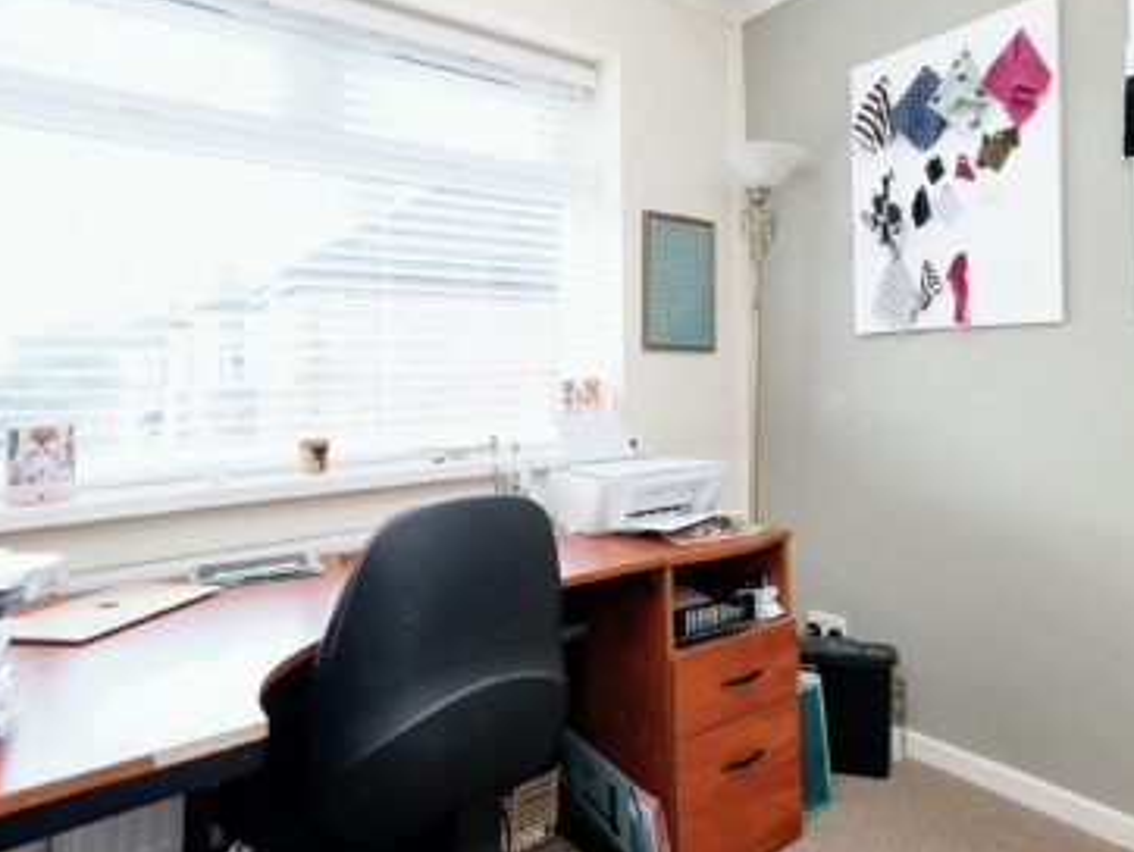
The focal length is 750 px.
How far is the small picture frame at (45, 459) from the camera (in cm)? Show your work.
Endpoints: (40, 423), (40, 504)
Physical span ≈ 15.5 cm
Apparent span = 504 − 423 = 81 px
Distance = focal length × physical span / apparent span = 750 × 15.5 / 81 = 143.5 cm
